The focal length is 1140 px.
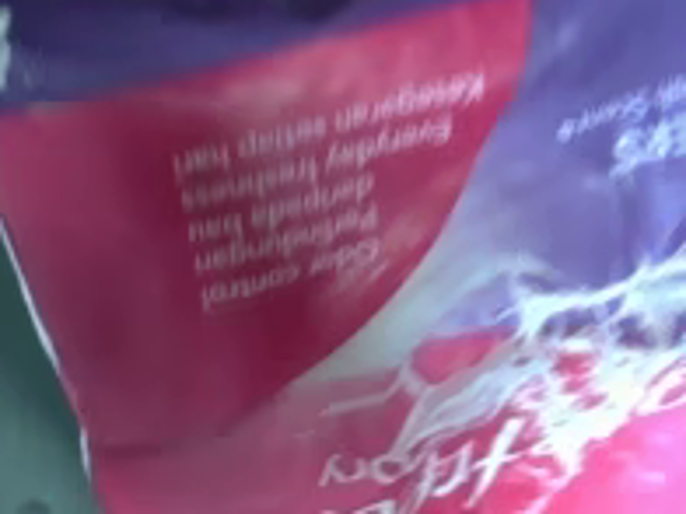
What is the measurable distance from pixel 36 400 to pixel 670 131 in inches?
4.98

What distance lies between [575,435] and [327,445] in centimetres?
3.8

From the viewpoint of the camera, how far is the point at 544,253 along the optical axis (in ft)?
0.528

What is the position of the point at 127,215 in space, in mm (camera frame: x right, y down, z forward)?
(-28, -5, 145)

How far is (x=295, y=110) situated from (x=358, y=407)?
0.141 ft

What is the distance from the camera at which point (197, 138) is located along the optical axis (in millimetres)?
144

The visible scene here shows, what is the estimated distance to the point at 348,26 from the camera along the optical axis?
14.5 centimetres

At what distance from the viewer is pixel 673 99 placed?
0.525 ft

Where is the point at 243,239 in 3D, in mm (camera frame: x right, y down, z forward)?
(-13, -2, 149)

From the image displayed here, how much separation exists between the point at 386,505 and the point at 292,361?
2.8cm

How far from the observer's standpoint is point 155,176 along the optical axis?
0.144 metres

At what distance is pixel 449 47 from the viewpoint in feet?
0.487

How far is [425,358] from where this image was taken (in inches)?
6.34

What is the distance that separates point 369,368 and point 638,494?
52 millimetres

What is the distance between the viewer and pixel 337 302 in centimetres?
15.5

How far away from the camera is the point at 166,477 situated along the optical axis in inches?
6.28

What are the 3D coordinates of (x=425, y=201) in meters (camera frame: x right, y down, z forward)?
(0.010, -0.007, 0.154)
